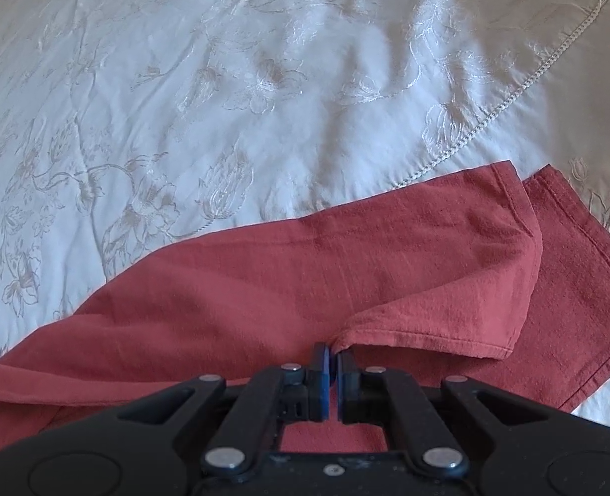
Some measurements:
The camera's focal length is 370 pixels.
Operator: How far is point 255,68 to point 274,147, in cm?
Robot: 10.4 cm
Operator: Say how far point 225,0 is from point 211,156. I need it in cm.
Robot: 24.5 cm
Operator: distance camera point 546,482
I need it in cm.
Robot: 4.1 cm
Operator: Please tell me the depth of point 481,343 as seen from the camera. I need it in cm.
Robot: 16.1 cm
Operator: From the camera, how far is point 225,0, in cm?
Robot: 38.4 cm
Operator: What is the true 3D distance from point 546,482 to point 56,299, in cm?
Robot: 38.6 cm
